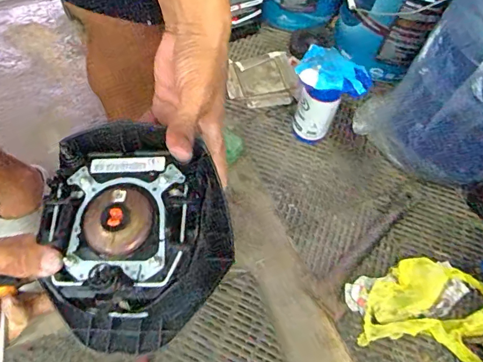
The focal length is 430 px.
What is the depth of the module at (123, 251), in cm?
36.2
